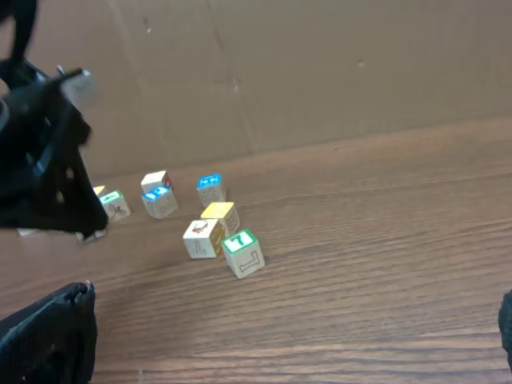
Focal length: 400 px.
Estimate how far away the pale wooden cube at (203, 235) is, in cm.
41.0
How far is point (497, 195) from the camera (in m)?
0.421
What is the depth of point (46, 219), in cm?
26.9
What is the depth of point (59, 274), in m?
0.454
